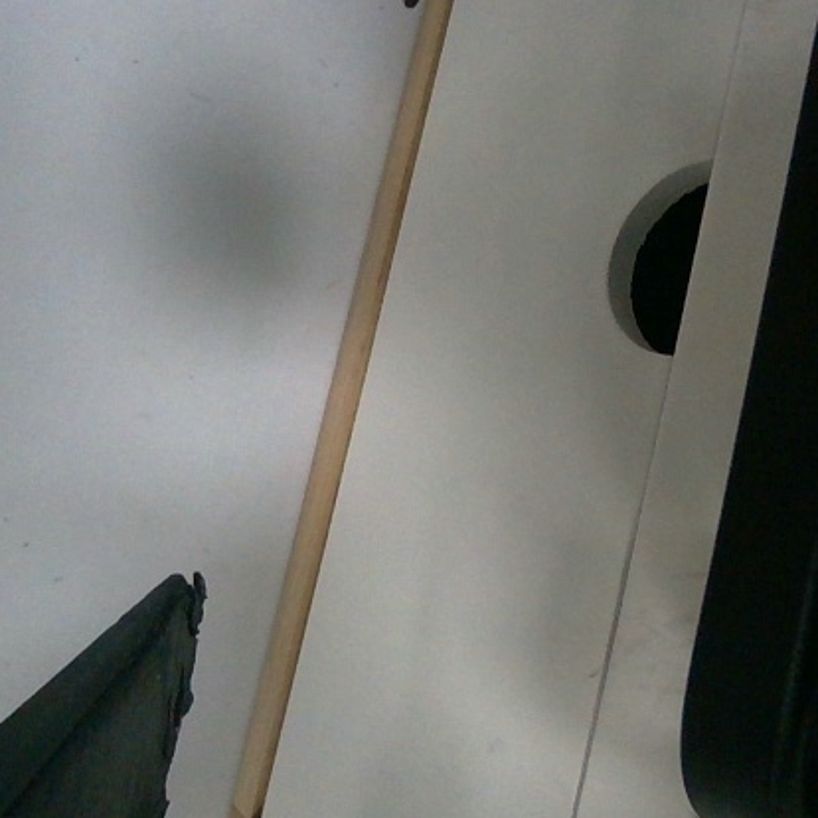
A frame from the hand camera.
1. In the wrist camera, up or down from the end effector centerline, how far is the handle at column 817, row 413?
2cm up
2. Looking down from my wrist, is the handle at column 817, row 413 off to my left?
No
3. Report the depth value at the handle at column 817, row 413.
9cm
